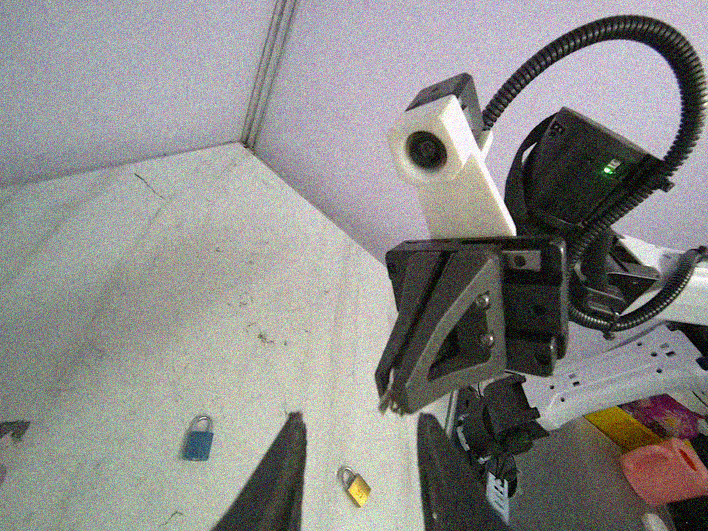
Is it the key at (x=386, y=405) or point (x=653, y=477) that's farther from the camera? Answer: point (x=653, y=477)
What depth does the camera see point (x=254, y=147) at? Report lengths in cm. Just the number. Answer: 81.1
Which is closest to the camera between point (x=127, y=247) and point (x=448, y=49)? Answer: point (x=127, y=247)
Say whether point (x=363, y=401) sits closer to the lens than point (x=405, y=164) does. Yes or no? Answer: no
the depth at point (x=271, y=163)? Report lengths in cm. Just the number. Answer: 81.2
